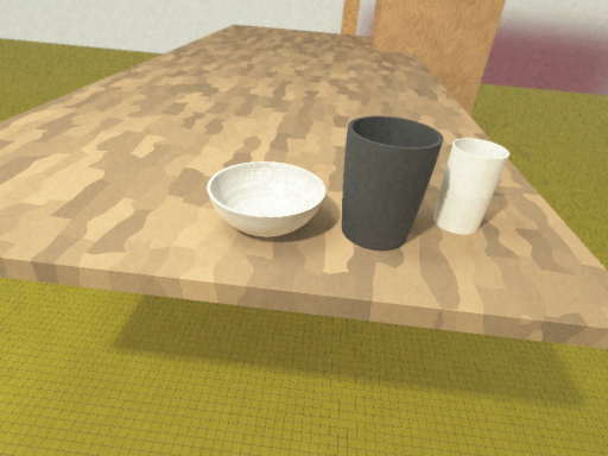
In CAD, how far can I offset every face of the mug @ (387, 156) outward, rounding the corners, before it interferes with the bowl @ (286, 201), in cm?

1.9

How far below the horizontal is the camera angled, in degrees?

33

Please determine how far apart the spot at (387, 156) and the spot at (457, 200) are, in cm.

13.6

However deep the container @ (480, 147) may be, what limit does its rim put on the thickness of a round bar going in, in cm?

5.7

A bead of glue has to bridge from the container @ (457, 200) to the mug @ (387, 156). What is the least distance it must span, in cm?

1.4

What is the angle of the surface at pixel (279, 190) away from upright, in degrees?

39

